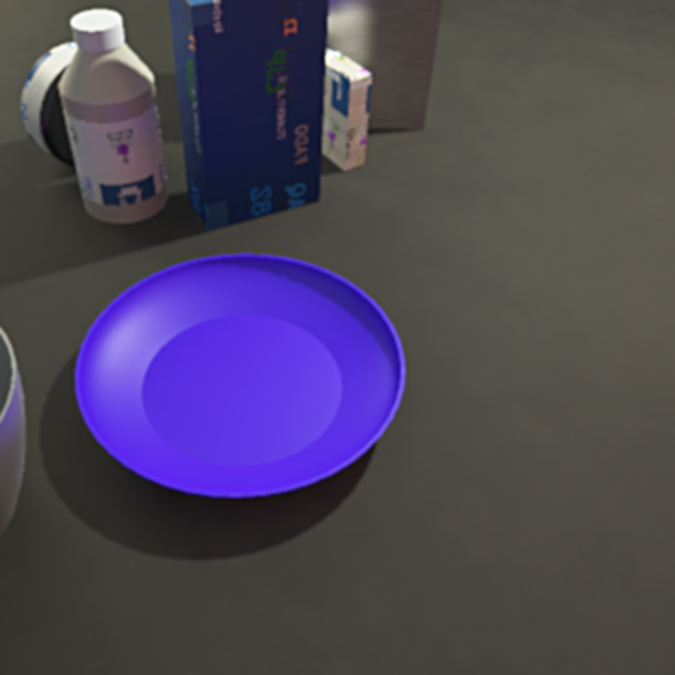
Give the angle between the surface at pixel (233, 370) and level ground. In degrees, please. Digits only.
0
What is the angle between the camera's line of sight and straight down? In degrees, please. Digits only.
45
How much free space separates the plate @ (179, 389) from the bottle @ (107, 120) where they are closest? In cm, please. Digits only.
8.6
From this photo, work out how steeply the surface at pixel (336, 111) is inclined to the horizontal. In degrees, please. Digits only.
90
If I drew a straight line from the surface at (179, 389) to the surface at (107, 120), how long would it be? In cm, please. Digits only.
18.2
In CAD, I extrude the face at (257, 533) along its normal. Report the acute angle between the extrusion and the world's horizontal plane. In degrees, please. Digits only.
90
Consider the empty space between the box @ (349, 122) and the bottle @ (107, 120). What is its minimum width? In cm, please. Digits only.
12.6
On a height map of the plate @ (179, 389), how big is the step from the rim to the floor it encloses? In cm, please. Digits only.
2.2
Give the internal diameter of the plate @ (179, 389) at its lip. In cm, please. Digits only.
17.3
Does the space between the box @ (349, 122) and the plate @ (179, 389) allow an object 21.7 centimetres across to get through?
No
